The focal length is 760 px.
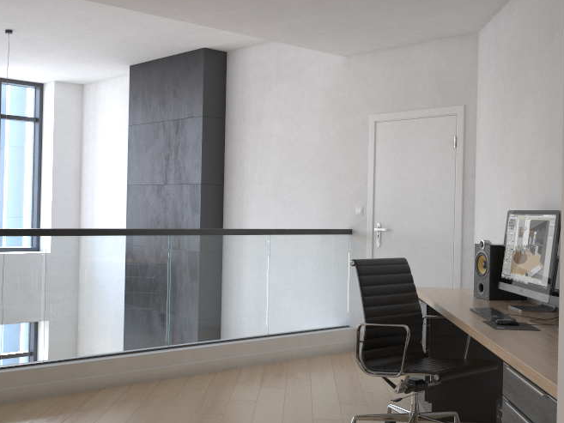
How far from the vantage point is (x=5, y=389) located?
15.4 feet

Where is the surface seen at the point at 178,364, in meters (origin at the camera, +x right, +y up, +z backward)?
(-0.77, -1.13, -5.62)

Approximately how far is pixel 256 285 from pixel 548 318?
2868mm

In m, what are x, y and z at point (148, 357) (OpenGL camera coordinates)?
(-0.96, -1.05, -5.44)

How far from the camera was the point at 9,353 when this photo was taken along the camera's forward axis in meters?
4.81

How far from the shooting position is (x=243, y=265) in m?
6.16

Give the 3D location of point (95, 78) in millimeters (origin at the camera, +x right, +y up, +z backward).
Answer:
(-2534, 1810, -10216)

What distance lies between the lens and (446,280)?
6.29m

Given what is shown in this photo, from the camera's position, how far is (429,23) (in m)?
5.85

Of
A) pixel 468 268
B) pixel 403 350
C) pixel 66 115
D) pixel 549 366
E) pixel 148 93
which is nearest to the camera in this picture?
pixel 549 366

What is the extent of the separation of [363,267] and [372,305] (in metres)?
0.21

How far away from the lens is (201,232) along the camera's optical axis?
230 inches

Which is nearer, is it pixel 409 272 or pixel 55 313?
pixel 409 272

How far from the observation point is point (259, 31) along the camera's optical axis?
6.14 meters

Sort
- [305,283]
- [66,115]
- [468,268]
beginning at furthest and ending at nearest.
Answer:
[66,115]
[305,283]
[468,268]

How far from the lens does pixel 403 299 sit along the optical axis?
4.37 metres

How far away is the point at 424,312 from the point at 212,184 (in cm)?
401

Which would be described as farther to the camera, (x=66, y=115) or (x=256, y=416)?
(x=66, y=115)

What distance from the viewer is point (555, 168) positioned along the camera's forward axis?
13.8ft

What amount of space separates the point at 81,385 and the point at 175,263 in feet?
3.76

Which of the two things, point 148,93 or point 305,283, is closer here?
point 305,283

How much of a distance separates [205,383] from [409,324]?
1.76 m

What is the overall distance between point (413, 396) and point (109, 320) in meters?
2.25
